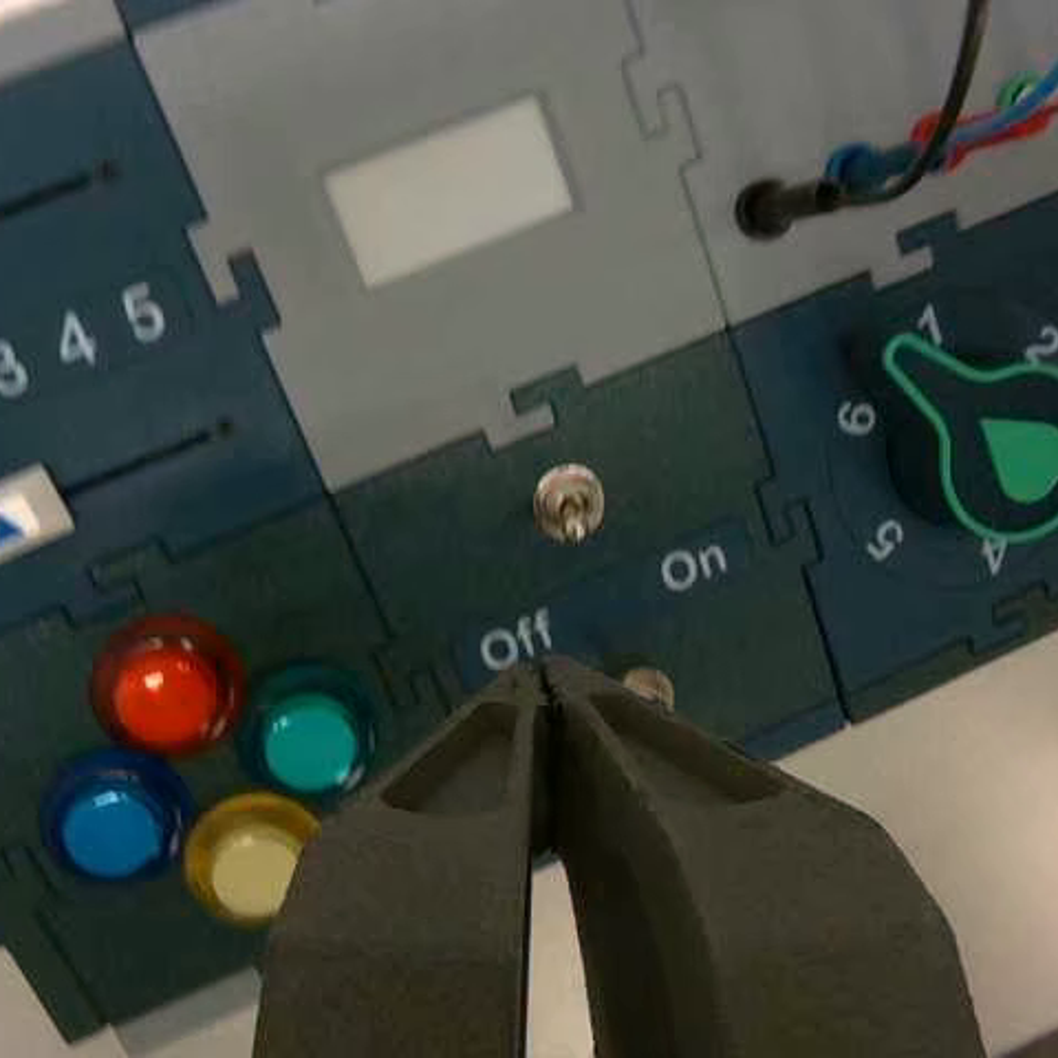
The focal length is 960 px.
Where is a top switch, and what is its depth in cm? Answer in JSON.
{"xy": [565, 501], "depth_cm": 22.1}
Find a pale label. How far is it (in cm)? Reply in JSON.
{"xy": [450, 190], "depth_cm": 20.4}
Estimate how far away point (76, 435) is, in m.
0.20
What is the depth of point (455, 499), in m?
0.22
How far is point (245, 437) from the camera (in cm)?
20.6
